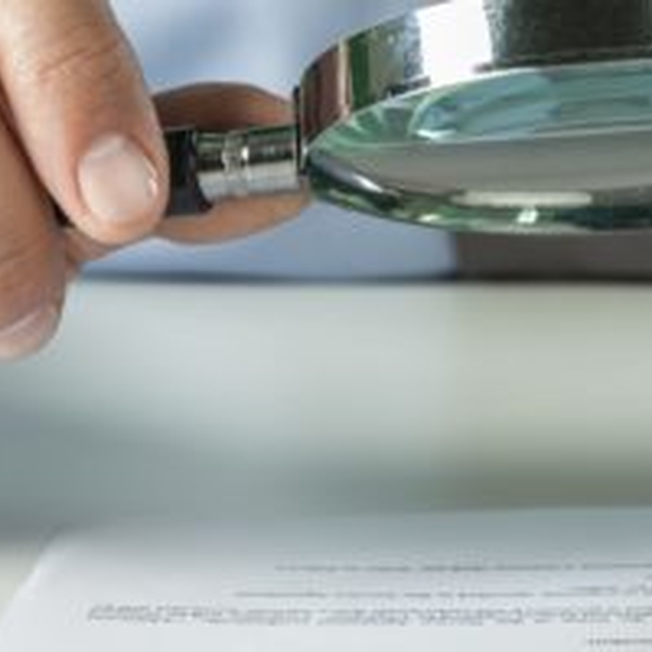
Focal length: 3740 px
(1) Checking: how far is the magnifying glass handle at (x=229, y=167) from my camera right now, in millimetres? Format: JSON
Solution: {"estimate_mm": 549}
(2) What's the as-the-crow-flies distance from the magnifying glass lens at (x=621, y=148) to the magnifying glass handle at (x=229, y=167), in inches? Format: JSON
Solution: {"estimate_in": 2}
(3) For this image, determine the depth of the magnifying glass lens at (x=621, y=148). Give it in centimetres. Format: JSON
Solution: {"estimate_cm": 54}
